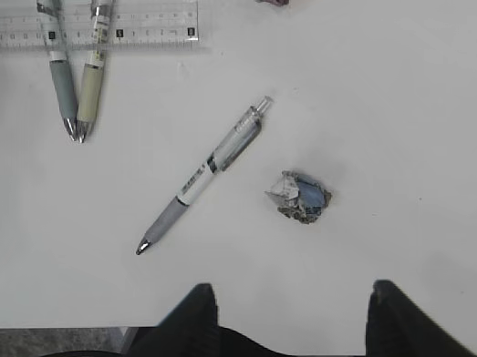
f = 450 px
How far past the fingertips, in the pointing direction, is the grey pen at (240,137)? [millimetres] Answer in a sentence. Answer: The fingertips would draw even with the grey pen at (240,137) after a forward move of 195 millimetres.
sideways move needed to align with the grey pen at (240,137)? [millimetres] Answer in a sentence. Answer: Lining my fingers up with the grey pen at (240,137) takes a sideways move of 29 millimetres left.
